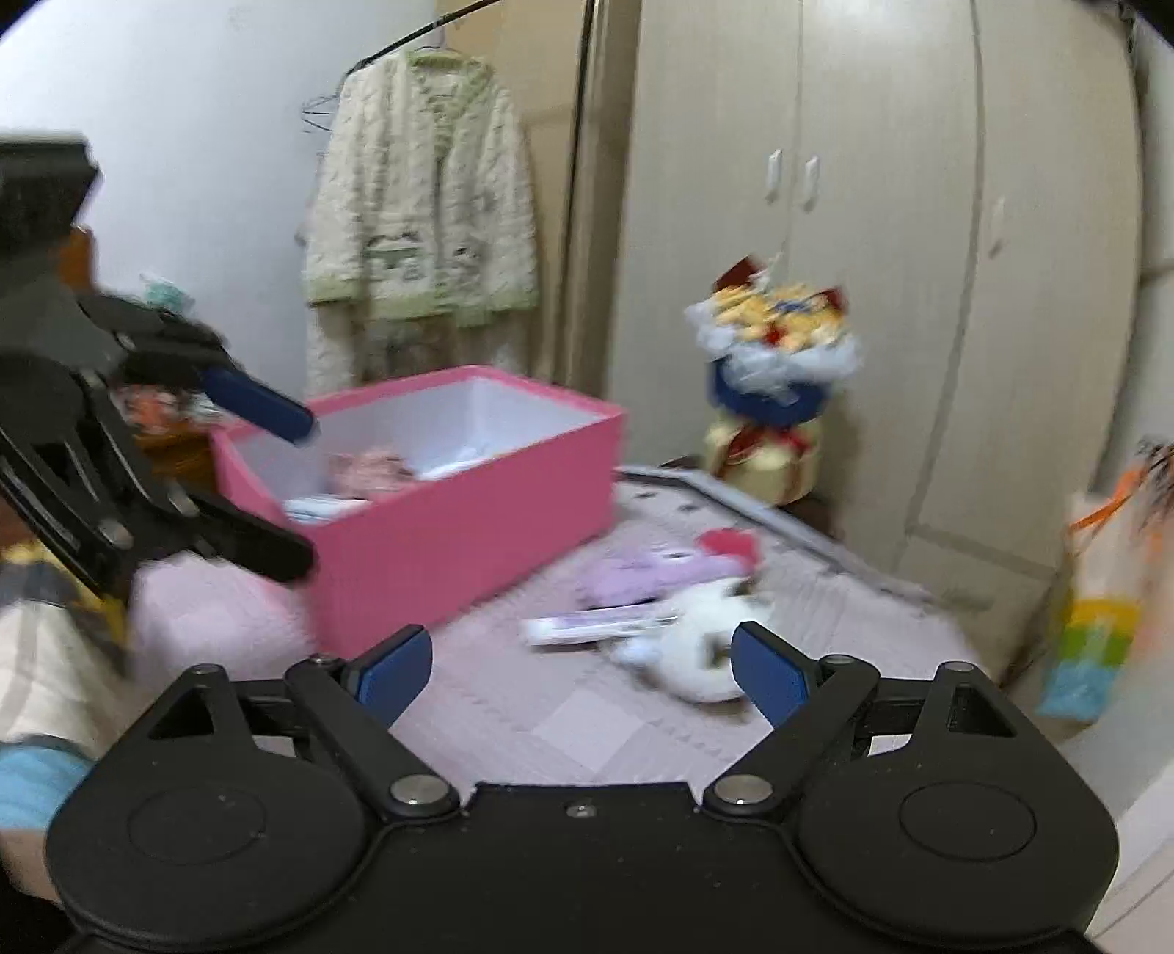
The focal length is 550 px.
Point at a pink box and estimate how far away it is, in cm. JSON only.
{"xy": [515, 461], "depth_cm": 36.9}
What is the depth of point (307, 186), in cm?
128.9
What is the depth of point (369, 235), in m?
0.970
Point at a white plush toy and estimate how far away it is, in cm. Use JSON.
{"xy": [687, 654], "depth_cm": 30.2}
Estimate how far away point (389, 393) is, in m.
0.496
